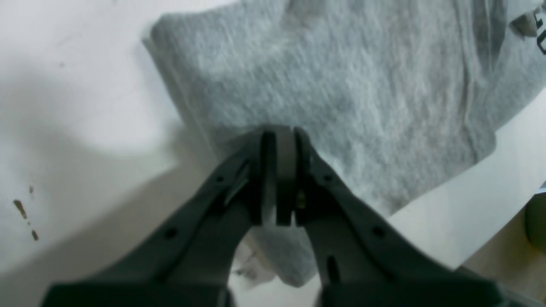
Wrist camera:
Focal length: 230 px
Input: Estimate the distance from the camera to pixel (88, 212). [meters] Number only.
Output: 0.123
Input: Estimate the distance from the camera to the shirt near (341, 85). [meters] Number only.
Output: 0.133
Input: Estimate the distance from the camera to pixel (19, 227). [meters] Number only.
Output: 0.116
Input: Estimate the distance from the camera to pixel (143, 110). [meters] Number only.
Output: 0.127
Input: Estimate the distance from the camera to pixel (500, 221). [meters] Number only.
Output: 0.192
